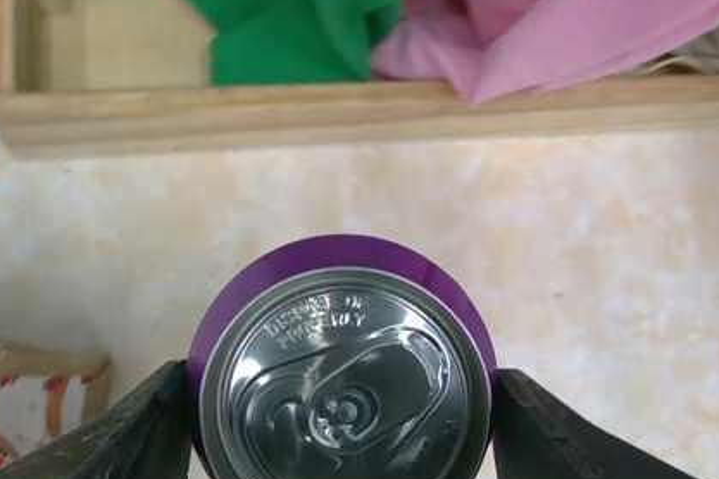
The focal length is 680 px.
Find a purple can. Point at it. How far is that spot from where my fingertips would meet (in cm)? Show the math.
Where the fingertips would meet: pixel (353, 380), depth ≈ 14.9 cm
Purple can: pixel (342, 367), depth ≈ 12.6 cm
Ahead = object depth - fingertip depth = 12.6 - 14.9 = -2.3 cm
Right of the fingertips ≈ -0.2 cm
Down from the fingertips ≈ -0.5 cm
Total distance = sqrt(ahead^2 + right^2 + down^2) = sqrt((-2.3)^2 + (-0.2)^2 + (-0.5)^2) = 2.4 cm
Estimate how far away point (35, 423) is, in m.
0.251
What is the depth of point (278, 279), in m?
0.127
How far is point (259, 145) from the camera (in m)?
0.423
